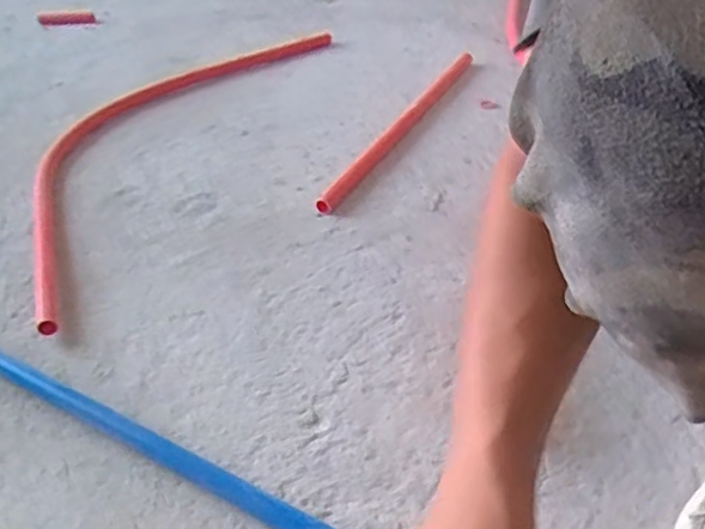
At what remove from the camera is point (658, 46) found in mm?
139

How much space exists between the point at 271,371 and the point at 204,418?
7.5cm

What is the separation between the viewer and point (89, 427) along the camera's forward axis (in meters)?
0.584

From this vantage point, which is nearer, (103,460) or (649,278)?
(649,278)

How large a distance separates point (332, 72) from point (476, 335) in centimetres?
87.5

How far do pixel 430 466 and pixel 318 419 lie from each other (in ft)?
0.339

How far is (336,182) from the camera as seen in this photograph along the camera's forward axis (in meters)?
0.846

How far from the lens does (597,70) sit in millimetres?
150

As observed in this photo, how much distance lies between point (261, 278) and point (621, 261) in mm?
593

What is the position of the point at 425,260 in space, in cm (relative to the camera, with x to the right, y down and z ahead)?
(8.0, -0.5, 74.6)

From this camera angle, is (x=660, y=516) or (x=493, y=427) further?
(x=660, y=516)

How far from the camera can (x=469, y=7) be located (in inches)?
55.53

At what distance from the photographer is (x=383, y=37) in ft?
4.353

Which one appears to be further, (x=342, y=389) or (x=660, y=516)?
(x=342, y=389)

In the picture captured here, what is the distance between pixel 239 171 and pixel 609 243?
794 millimetres

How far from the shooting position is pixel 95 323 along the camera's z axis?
70.2 cm

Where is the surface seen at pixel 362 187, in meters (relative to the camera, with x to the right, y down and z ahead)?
(0.012, -0.097, 0.859)

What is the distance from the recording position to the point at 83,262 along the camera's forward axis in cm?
78.4

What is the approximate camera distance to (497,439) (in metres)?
0.383

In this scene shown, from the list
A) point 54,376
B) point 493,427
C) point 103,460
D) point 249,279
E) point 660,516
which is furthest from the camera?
point 249,279

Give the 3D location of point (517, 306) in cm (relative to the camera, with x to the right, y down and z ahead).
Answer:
(9.7, 2.5, 40.2)

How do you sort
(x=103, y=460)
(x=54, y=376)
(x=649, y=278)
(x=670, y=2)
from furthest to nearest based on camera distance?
1. (x=54, y=376)
2. (x=103, y=460)
3. (x=649, y=278)
4. (x=670, y=2)

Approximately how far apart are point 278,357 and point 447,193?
12.56 inches
